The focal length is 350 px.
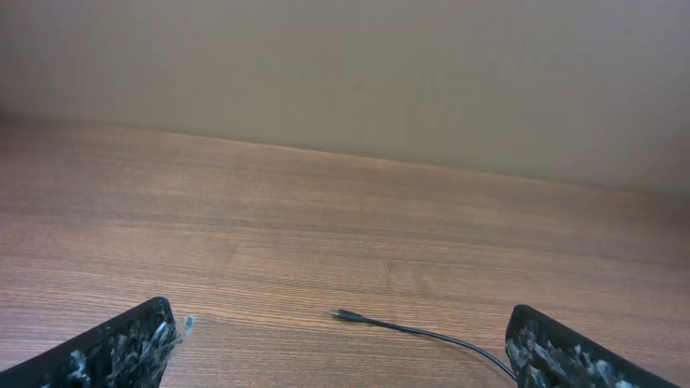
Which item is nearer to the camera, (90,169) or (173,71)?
(90,169)

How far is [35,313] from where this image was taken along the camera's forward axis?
271mm

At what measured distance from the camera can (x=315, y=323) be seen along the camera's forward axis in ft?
0.987

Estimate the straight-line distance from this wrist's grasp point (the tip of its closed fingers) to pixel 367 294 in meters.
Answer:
0.254

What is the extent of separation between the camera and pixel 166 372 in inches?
9.69

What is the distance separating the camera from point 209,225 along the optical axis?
0.396 meters

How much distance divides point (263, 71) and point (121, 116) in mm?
260

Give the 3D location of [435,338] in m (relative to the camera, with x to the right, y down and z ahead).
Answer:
(0.078, 0.126, 0.306)

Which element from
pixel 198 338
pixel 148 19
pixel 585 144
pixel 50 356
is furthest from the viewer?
pixel 585 144

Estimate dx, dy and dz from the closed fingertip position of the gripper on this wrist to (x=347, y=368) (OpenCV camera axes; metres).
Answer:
(0.002, 0.100, 0.174)

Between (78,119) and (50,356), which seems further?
(78,119)

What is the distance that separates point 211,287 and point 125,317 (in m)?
0.260

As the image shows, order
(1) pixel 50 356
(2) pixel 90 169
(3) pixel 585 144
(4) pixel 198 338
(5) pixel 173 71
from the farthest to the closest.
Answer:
(3) pixel 585 144 → (5) pixel 173 71 → (2) pixel 90 169 → (4) pixel 198 338 → (1) pixel 50 356

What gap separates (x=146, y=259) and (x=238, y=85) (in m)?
0.338

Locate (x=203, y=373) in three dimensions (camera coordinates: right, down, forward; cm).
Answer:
(-10.2, 12.8, 24.9)

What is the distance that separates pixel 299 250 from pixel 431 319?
0.153 m

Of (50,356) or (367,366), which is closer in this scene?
(50,356)

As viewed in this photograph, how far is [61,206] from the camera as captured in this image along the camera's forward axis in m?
0.386

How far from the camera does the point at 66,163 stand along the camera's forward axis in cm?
46.4

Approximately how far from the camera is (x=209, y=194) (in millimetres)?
450

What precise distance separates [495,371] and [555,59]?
507mm

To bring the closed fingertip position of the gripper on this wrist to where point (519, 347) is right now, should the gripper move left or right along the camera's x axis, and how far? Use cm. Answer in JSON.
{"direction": "right", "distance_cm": 4.6}

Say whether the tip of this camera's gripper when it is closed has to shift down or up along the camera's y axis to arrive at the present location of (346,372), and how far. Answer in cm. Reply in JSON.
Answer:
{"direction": "down", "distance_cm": 10.2}

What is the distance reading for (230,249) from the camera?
0.367 meters

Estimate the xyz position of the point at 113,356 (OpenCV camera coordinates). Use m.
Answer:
(-0.047, 0.033, 0.071)

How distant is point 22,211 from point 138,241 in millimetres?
137

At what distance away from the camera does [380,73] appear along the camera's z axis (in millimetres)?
568
